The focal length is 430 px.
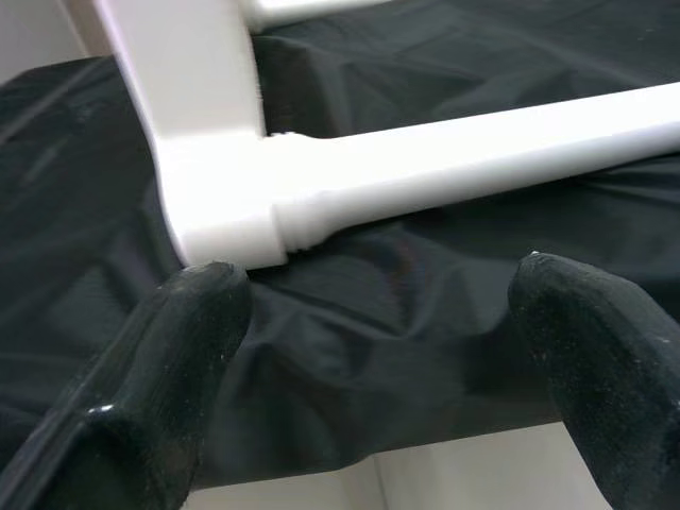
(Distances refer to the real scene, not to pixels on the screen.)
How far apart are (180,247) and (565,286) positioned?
0.350 feet

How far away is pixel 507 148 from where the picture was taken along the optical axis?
15.4 centimetres

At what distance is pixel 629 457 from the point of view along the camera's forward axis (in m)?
0.064

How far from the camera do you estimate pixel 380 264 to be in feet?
0.480

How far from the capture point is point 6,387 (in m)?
0.116

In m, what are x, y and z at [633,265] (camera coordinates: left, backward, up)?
(-0.098, -0.141, -0.003)

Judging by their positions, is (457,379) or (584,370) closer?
(584,370)

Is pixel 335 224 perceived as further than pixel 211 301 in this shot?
Yes

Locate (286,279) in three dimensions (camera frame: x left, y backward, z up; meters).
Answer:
(0.019, -0.144, -0.008)

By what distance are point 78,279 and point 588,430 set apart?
0.151 meters

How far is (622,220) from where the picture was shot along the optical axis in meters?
0.152

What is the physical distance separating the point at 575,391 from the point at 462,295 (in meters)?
0.059

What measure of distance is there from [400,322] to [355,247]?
0.032m

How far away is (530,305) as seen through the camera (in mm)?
94

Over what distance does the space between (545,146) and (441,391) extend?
9.8cm

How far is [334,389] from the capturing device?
0.131 metres

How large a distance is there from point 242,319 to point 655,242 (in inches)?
5.53

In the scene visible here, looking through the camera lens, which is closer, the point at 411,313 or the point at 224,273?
the point at 224,273

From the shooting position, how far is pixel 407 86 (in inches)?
10.50

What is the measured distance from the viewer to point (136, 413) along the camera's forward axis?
57mm

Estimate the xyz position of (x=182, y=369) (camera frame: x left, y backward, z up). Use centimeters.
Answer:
(2.5, -6.6, -1.8)
